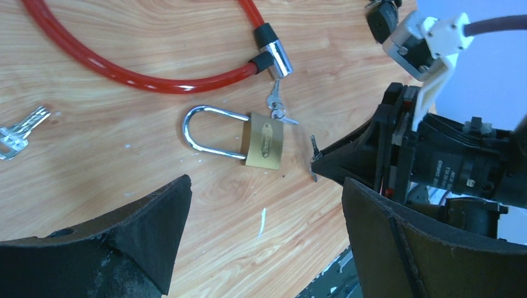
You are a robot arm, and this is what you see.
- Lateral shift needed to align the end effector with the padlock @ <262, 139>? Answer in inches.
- 0.2 in to the left
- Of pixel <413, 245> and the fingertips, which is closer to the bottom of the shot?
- pixel <413, 245>
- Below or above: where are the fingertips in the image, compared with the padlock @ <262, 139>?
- below
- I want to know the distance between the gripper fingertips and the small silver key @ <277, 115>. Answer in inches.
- 7.1 in
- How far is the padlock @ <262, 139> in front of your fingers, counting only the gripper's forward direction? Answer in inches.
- 4.4 in
